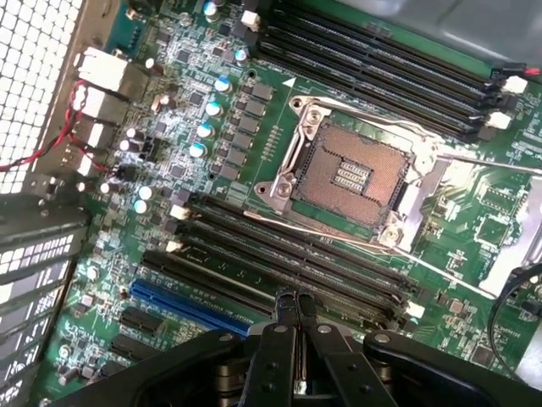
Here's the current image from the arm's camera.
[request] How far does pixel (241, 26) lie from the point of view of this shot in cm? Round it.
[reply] 19
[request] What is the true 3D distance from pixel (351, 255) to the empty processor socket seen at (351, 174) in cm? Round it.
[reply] 5
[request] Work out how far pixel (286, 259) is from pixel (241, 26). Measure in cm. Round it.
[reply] 14
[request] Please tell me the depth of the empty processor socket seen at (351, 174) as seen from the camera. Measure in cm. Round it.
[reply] 20
